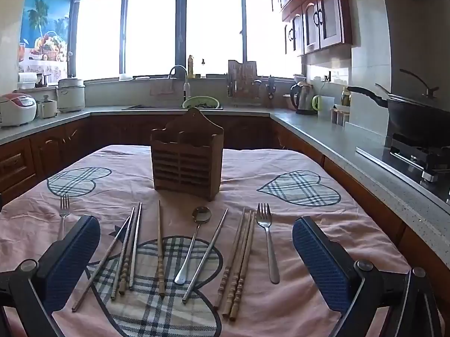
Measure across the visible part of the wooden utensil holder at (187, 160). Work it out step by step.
Actual size ~ 18.8 cm
Edges: (183, 193), (188, 109)
Size in the image = sqrt((188 - 183)**2 + (193 - 109)**2) = 84 px
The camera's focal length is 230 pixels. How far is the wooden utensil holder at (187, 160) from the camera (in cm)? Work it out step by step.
Depth = focal length * actual size / size in the image = 230 * 18.8 / 84 = 51.5 cm
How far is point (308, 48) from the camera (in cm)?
147.1
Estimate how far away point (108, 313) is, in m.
0.198
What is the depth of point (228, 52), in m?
2.258
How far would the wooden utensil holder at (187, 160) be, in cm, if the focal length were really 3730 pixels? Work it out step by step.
Depth = focal length * actual size / size in the image = 3730 * 18.8 / 84 = 834.8 cm
